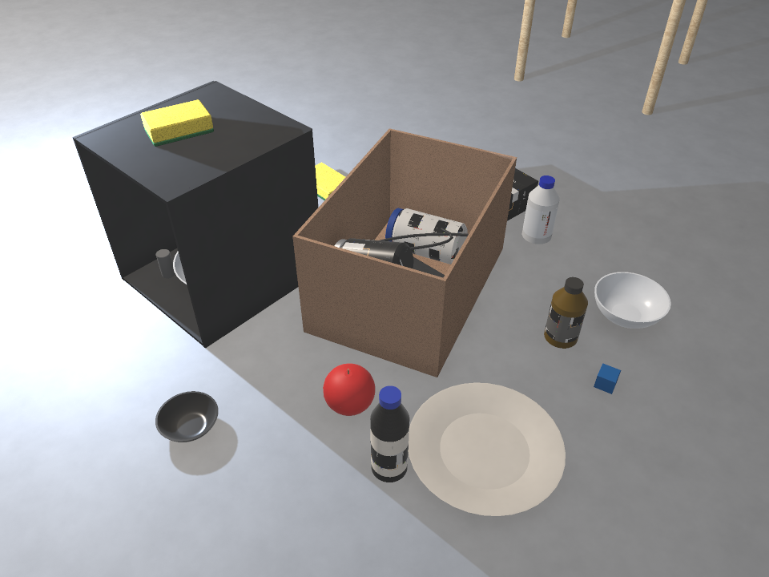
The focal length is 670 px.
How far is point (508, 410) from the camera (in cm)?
108.2
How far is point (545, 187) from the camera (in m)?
1.338
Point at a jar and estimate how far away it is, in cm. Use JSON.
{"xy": [426, 225], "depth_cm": 131.9}
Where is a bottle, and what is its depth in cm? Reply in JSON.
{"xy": [389, 436], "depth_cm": 91.7}
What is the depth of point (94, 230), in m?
1.444
